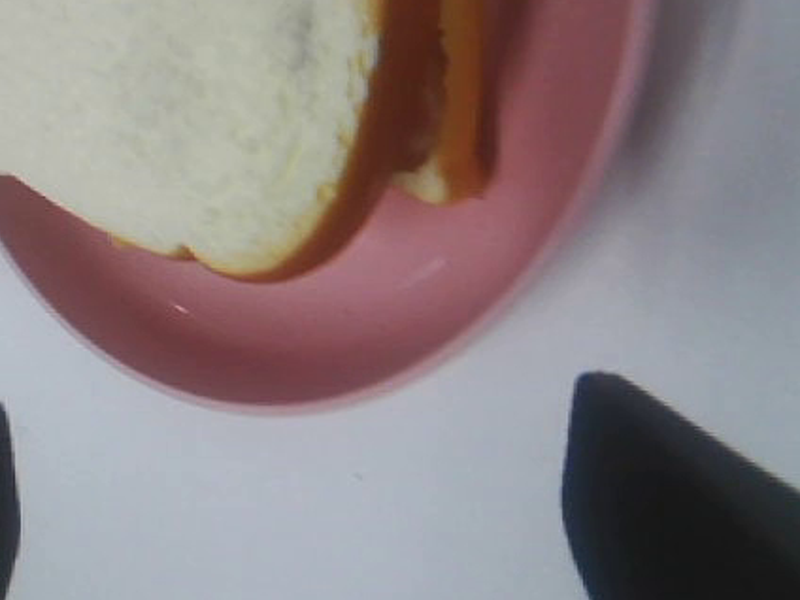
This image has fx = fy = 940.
What forward distance along the gripper's axis separates the fingertips from the pink plate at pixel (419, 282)?
Options: 111 mm | 164 mm

111 mm

